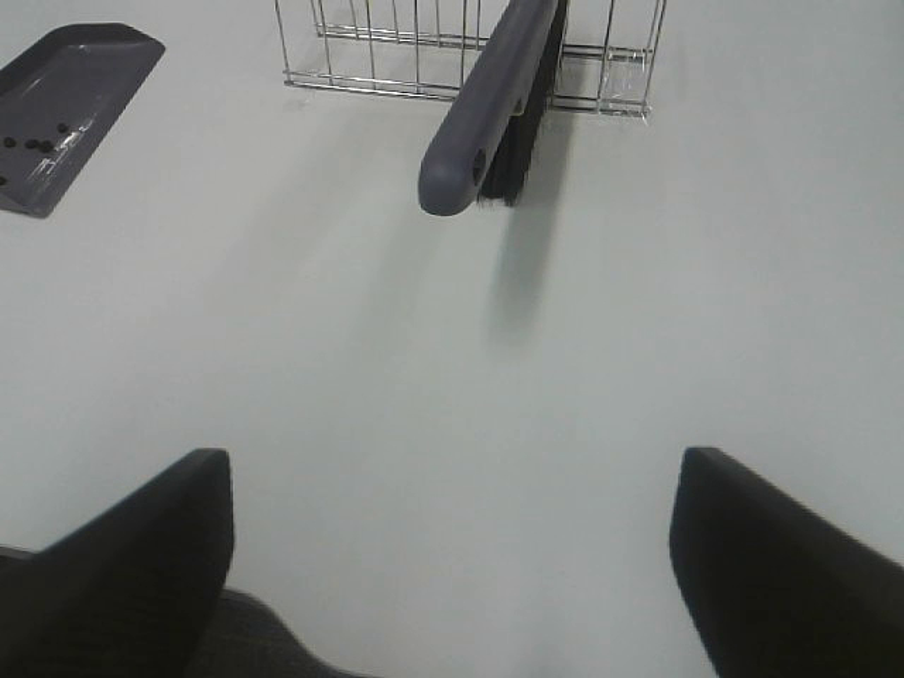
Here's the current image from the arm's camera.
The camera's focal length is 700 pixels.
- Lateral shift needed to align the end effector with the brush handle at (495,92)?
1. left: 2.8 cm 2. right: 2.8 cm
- 2.
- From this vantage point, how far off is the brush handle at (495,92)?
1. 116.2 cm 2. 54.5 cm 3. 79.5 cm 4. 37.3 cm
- 4.
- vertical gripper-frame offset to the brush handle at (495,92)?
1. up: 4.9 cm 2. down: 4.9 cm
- 1.
